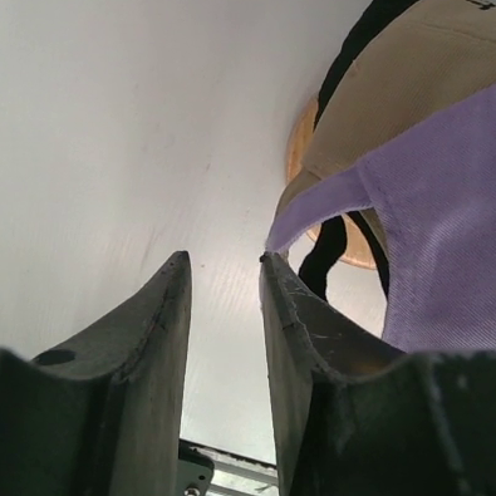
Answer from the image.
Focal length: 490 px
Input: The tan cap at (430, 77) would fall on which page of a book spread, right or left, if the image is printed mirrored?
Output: left
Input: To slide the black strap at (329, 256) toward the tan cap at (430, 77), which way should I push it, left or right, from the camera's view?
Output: right
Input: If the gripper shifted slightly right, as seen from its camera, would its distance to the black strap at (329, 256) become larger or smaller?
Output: smaller
